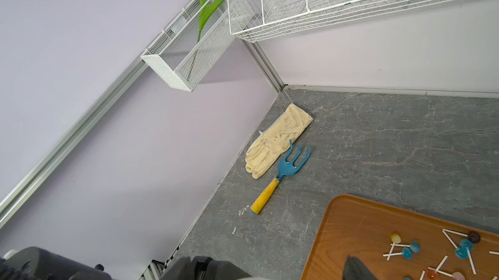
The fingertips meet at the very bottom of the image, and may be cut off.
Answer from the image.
Q1. The wooden tray at pixel <352, 227>: how far in front of the fingers, along the direction the hand points? (in millimetres)
A1. Approx. 256 mm.

Q2. Align with the wooden tray at pixel <352, 227>: left or right?
A2. Right, as far as I can tell.

